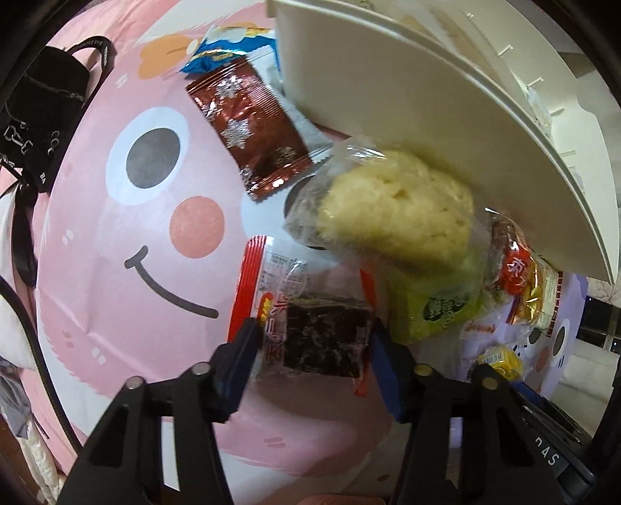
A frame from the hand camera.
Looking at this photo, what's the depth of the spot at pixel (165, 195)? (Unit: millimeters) The spot at pixel (165, 195) sits about 116 millimeters away.
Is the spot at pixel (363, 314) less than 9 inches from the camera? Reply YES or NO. YES
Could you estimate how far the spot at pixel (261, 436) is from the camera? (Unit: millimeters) Approximately 129 millimeters.
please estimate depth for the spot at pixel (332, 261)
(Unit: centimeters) It's roughly 12.6 centimeters from the lens.
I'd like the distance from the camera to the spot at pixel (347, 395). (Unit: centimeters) The camera is 13.2 centimeters from the spot at pixel (347, 395).
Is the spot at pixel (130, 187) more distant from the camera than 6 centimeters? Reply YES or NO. YES
